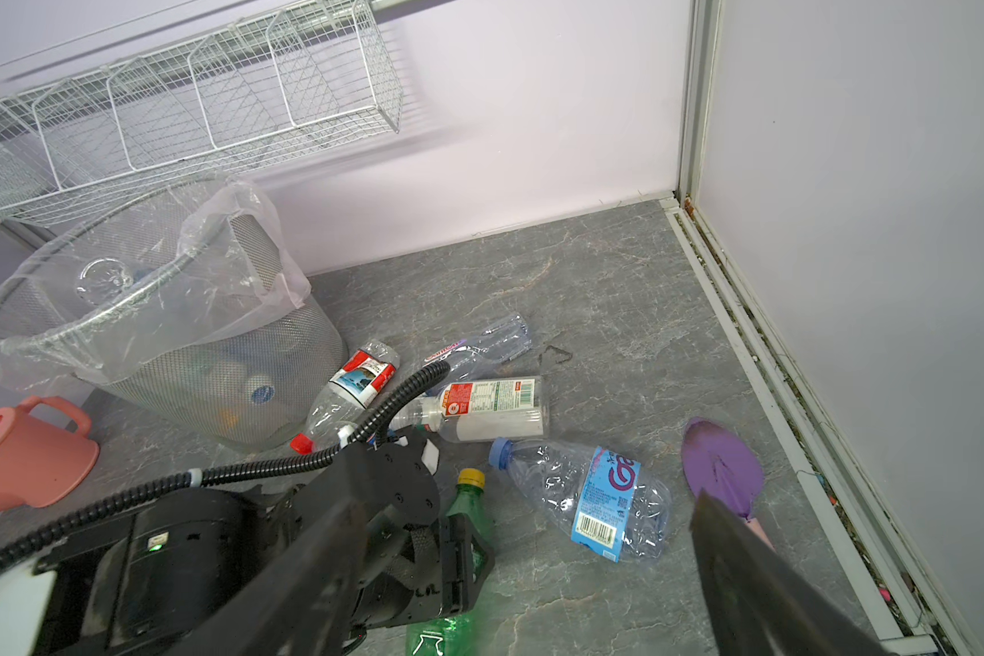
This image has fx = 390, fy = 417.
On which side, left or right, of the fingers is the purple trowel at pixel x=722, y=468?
Right.
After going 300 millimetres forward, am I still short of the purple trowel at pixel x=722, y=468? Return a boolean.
false
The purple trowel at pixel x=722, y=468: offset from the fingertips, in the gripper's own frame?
202 millimetres right, 234 millimetres down, 216 millimetres forward.
